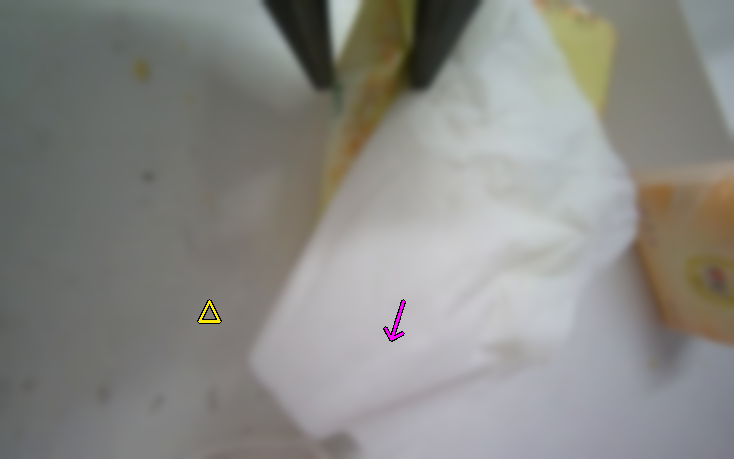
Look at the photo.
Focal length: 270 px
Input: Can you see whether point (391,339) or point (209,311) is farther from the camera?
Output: Point (209,311)
